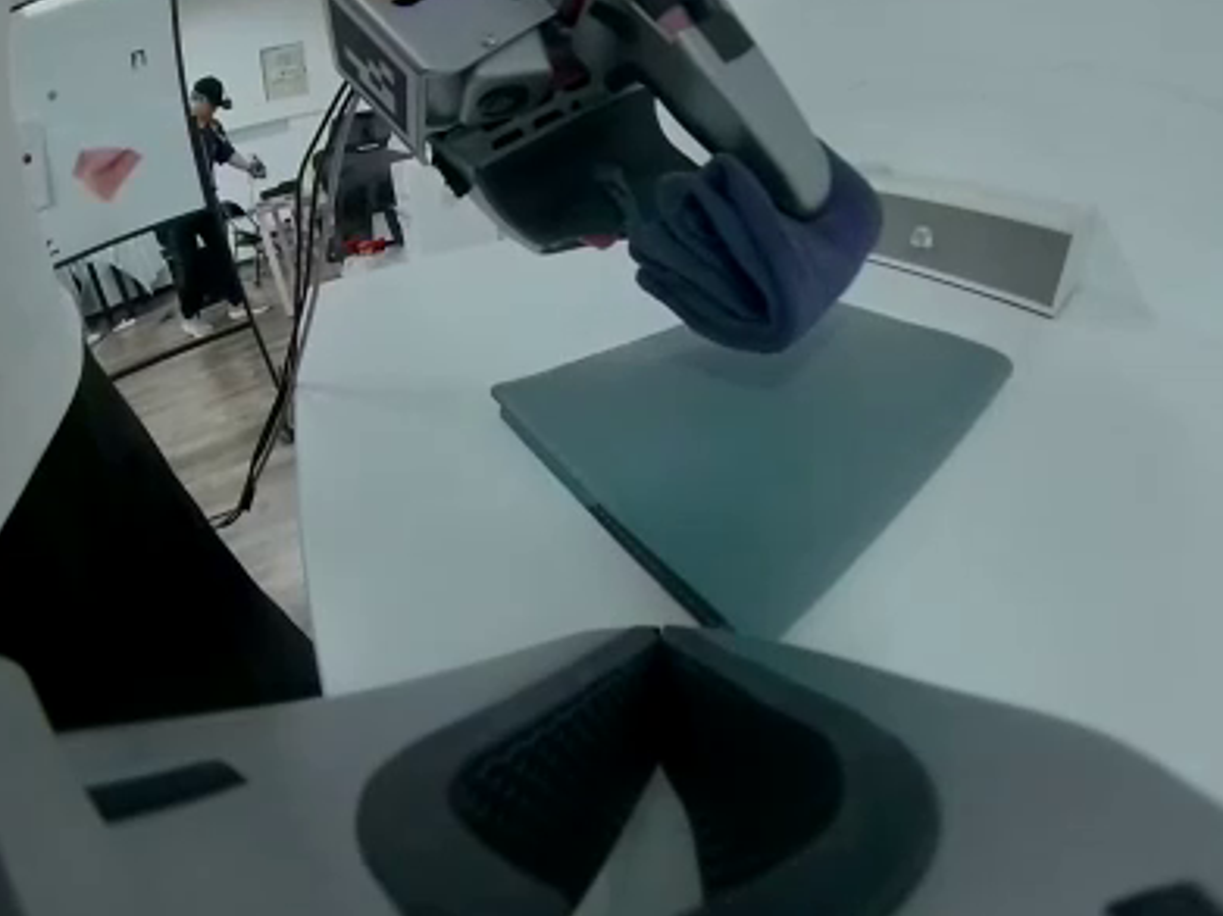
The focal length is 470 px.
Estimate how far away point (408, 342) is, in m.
0.263
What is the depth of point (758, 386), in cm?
19.7
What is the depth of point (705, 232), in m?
0.152
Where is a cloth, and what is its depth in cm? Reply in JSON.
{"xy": [755, 257], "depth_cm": 14.4}
